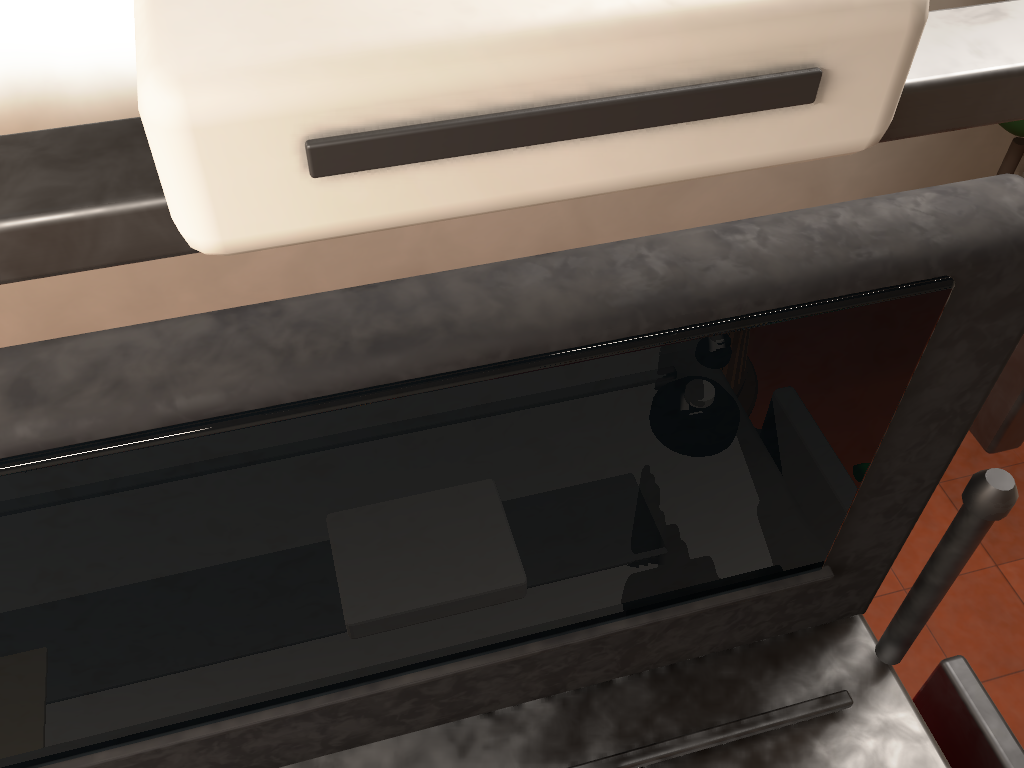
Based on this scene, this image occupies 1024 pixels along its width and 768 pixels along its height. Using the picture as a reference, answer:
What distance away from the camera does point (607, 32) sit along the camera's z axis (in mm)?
597

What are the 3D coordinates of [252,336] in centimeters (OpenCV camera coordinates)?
(-24.2, -4.4, 91.0)

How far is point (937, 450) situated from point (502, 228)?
2.582 m

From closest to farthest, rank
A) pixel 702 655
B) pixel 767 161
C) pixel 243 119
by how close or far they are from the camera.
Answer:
pixel 243 119 → pixel 767 161 → pixel 702 655

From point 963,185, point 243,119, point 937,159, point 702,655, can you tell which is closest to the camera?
point 243,119

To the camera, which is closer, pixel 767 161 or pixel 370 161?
pixel 370 161

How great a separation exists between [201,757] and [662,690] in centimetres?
69.3

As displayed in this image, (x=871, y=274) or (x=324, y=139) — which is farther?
(x=871, y=274)

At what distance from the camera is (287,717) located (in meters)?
1.266

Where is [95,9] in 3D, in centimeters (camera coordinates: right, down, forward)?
(-116.5, -104.8, 272.9)

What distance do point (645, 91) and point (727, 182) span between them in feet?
11.083

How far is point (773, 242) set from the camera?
39.90 inches

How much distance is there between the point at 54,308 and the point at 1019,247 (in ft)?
10.515

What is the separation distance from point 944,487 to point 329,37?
129.01 inches

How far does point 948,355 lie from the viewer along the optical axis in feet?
3.725

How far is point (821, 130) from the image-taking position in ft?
2.259

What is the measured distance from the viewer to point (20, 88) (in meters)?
2.831

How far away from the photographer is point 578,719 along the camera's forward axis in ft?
4.928

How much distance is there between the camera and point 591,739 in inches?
58.32

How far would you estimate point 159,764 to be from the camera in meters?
1.335

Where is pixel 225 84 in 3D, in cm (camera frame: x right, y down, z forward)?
(-16.2, -17.0, 55.3)

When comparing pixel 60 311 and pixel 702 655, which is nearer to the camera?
pixel 702 655

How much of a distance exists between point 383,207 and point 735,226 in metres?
0.513
